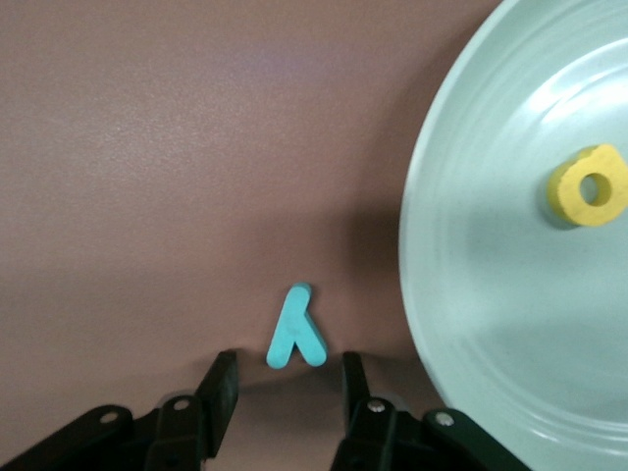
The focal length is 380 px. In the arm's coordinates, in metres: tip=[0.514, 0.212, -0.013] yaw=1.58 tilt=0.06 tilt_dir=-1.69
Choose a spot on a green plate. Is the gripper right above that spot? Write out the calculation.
Green plate: pixel (515, 293)
Where the gripper would land: (291, 375)
Gap right in the image ≈ 0.087 m
Gap up in the image ≈ 0.040 m
Image right, in the arm's axes = (cos(yaw), sin(yaw)) = (cos(1.58), sin(1.58)) = (-0.009, 1.000)
Image up, in the arm's axes = (-sin(yaw), cos(yaw)) = (-1.000, -0.009)
Move = gap right × image right + gap up × image up = 0.087 × (-0.009, 1.000) + 0.040 × (-1.000, -0.009) = (-0.041, 0.087) m
Target = tip + move = (0.514, 0.212) + (-0.041, 0.087) = (0.473, 0.299) m
Length of the move = √((-0.041)² + 0.087²) = 0.096 m
Lined up (within 0.02 m)? 0.096 ≥ 0.02, so no
